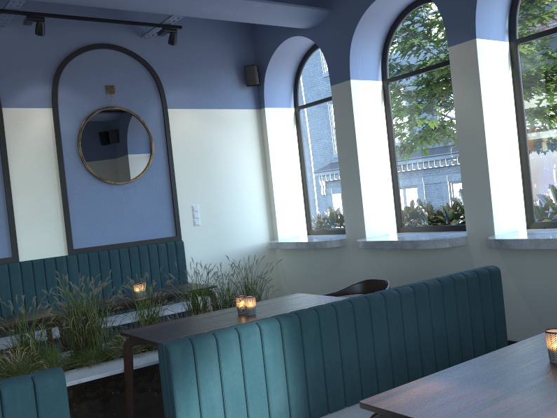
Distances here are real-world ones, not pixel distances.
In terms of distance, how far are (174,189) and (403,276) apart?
9.16 ft

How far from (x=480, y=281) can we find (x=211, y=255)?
430cm

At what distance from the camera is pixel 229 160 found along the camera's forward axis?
7633 mm

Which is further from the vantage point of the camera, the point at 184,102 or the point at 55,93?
the point at 184,102

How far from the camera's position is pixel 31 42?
20.8 feet

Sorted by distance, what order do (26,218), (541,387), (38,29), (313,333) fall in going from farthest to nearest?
(26,218) > (38,29) > (313,333) > (541,387)

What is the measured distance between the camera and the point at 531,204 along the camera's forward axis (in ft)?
18.0

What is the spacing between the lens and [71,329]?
4371mm

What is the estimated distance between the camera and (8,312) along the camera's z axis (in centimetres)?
601

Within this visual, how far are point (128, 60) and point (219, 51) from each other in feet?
3.96

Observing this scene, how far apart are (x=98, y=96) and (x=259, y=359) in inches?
190

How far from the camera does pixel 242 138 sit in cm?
776

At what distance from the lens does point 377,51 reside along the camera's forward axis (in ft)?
22.1

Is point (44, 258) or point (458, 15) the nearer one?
point (458, 15)

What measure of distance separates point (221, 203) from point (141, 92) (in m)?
1.60

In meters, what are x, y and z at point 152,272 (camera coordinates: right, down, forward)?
(-1.40, 0.71, 6.89)

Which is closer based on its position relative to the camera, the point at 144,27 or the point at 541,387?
the point at 541,387

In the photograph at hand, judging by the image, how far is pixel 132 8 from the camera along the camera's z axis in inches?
225

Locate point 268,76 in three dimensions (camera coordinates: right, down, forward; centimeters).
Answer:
(-13, -167, 781)

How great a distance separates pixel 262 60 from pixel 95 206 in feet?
9.18

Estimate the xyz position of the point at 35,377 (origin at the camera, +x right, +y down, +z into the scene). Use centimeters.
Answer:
(-85, 59, 218)

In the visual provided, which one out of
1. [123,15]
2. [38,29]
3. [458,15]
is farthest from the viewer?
[123,15]

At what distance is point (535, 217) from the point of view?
18.0 feet
